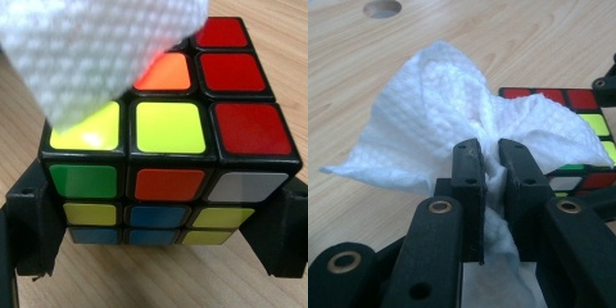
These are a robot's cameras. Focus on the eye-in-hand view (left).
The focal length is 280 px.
Prompt: i need the depth for the puzzle cube @ (167,136)
Answer in a sentence.
Response: It's roughly 2.2in from the lens.

Prompt: Verify: width of the puzzle cube @ (167,136) > 4in? True or false?
Response: false

